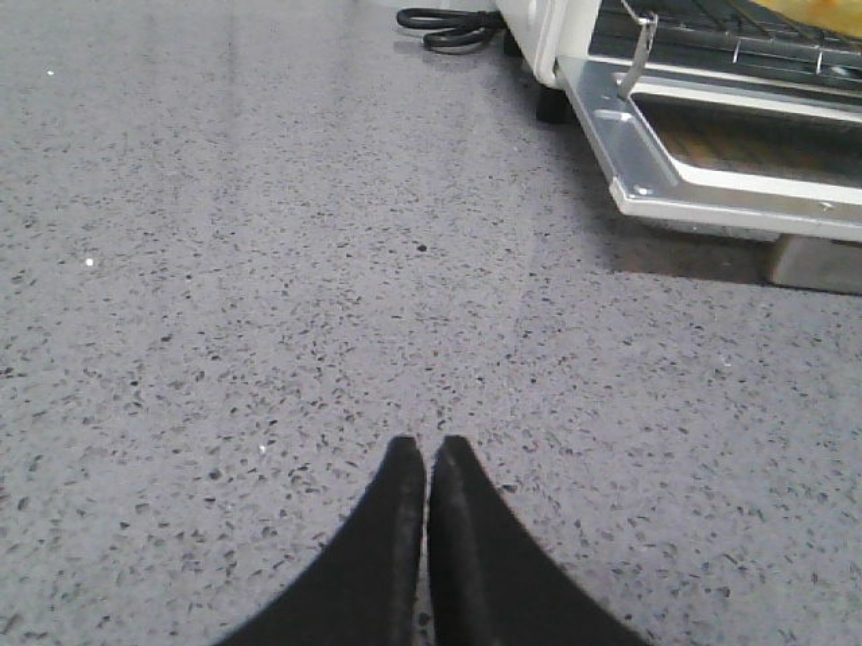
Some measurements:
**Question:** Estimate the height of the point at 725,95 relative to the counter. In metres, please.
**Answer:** 0.04 m

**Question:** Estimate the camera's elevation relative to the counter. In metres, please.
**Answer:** 0.13 m

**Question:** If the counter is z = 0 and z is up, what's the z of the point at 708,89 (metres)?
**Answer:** 0.04 m

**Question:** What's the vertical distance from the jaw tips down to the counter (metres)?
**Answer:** 0.04 m

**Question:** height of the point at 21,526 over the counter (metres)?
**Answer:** 0.00 m

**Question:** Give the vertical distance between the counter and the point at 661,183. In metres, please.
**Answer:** 0.03 m

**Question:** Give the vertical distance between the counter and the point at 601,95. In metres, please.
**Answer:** 0.04 m

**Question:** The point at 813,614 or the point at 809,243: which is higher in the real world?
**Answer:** the point at 809,243

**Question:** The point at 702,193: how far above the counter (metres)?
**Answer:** 0.03 m

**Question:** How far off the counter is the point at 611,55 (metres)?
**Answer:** 0.04 m

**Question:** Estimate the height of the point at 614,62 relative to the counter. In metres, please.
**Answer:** 0.04 m

